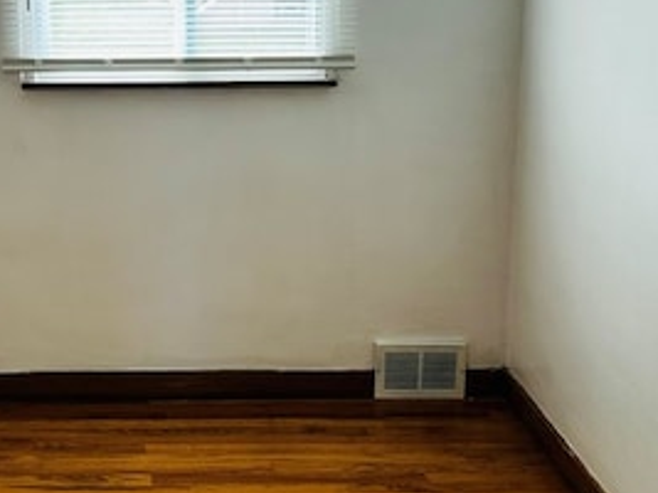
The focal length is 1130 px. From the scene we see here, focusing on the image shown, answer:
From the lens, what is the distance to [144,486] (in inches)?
125

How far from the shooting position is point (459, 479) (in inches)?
131

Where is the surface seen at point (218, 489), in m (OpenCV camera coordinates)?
(-0.31, 0.67, 3.17)

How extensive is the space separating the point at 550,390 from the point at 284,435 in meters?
0.80

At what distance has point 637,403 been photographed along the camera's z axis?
2.88 meters

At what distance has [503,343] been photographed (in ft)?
12.7

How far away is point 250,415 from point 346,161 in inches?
34.2

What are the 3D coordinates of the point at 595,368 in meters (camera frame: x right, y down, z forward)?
(0.69, 0.32, 3.15)

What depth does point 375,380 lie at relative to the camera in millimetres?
3812

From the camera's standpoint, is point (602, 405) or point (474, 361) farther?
point (474, 361)

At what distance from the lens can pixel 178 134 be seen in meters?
3.51

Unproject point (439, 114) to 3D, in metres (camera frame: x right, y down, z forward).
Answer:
(0.34, -0.42, 3.62)

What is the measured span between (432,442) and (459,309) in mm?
489

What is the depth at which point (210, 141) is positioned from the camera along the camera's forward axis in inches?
139

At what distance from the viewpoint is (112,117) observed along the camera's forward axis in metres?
3.46

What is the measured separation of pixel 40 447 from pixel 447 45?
69.3 inches

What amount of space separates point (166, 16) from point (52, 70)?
15.2 inches

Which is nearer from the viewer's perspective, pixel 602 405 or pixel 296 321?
pixel 602 405

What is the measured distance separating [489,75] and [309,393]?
1185mm

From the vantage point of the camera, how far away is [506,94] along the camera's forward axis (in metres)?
3.64
